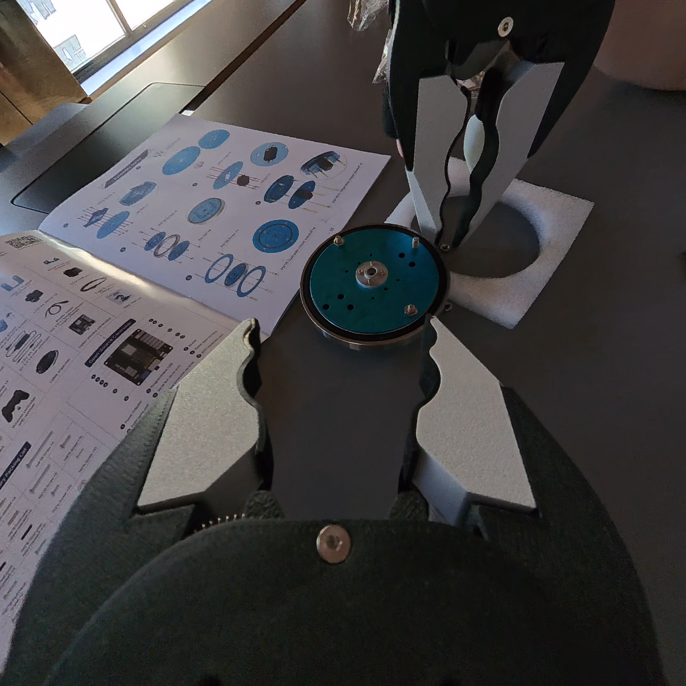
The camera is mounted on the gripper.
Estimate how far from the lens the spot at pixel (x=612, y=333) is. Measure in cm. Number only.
17.5

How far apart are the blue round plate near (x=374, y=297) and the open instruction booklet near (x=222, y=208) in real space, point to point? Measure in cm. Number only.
18.9

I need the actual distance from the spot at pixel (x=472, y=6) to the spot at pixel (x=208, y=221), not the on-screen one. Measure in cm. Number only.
22.9

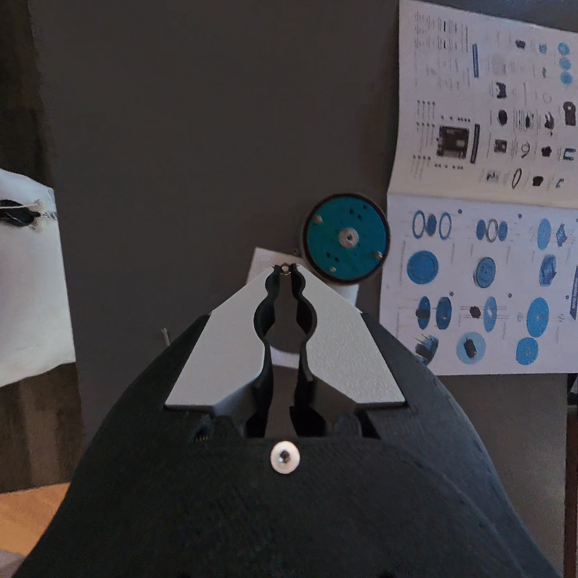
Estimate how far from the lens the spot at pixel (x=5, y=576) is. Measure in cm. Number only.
84.5

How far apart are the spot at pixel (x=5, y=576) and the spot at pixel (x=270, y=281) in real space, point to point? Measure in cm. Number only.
157.9

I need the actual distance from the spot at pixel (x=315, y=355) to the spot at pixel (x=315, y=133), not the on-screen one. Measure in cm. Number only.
25.8

